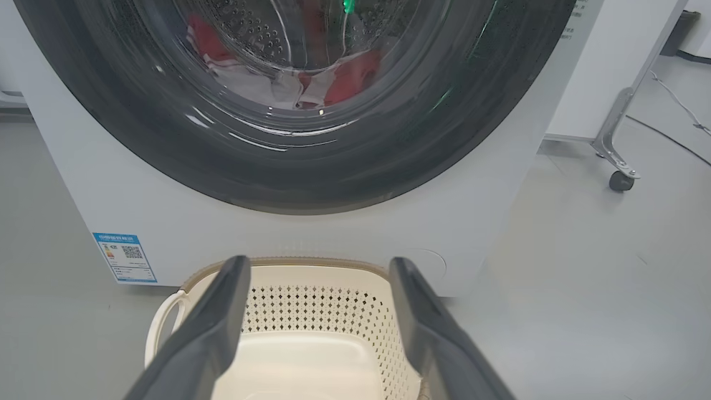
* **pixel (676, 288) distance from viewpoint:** 66.0 cm
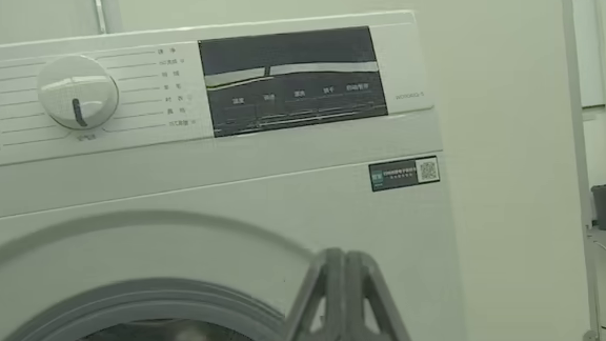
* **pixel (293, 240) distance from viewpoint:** 40.4 cm
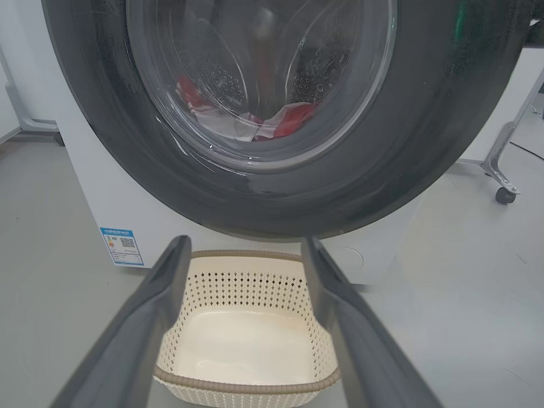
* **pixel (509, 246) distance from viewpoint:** 74.2 cm
